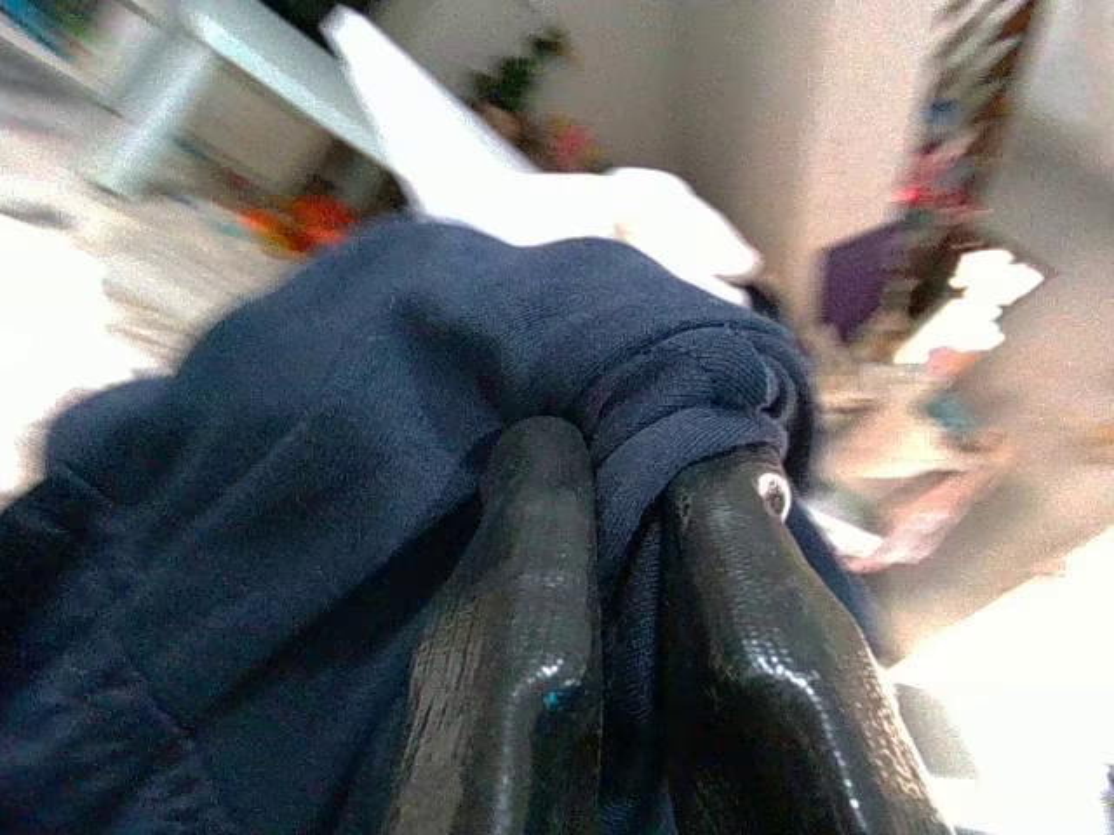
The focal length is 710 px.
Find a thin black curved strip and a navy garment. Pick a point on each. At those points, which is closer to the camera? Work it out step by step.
Thin black curved strip: at (794, 700), depth ≈ 5.6 cm
Navy garment: at (237, 538), depth ≈ 10.5 cm
Depths: 5.6 < 10.5
Closer to the camera: thin black curved strip
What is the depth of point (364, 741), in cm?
9.7
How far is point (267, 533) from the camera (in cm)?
10.4
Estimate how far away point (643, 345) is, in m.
0.086
